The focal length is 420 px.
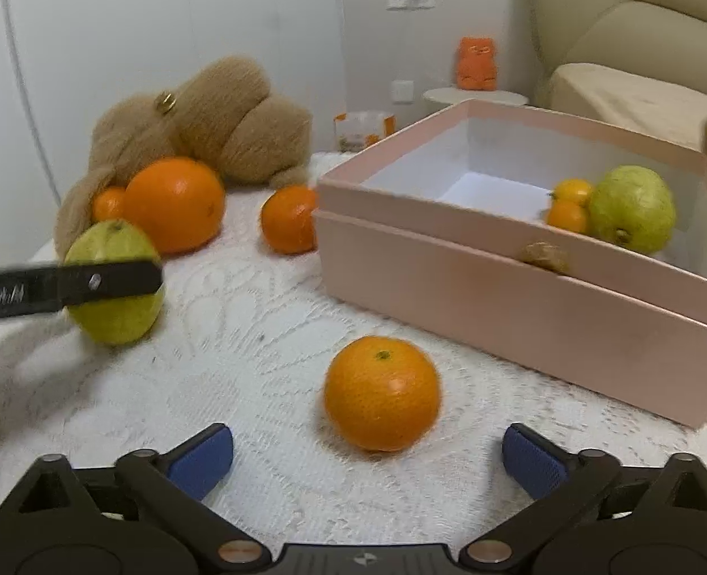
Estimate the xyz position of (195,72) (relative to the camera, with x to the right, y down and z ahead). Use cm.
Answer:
(-35.3, -48.6, 81.0)

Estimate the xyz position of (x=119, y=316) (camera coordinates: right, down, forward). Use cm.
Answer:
(-11.7, 1.2, 18.8)

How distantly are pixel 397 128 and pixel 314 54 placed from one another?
46.5 centimetres

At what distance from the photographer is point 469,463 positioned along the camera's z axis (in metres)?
0.141

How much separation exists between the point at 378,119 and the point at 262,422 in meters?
1.524

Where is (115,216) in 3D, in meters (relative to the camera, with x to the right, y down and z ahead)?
(-0.187, -0.059, 0.292)

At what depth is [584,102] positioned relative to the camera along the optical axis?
724 mm

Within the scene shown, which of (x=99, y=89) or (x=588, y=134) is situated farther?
(x=99, y=89)

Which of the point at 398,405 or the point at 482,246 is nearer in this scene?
the point at 398,405

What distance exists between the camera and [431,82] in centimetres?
145.4

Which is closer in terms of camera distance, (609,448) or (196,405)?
(609,448)

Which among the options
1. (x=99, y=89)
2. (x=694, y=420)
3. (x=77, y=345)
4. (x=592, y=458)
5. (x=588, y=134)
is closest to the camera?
(x=592, y=458)

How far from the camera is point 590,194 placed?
9.70 inches

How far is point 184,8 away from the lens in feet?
2.350

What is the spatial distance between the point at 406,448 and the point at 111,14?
32.61 inches

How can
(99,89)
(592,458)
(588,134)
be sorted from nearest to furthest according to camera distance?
1. (592,458)
2. (588,134)
3. (99,89)

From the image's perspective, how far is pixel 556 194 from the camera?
257 mm

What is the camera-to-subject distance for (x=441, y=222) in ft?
0.536

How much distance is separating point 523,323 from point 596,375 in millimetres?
39

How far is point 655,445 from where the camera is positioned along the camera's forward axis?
5.17 inches

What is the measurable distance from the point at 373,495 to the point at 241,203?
274 mm

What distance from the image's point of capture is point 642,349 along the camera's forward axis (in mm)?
132

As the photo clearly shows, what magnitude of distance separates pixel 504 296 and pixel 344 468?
9.1cm
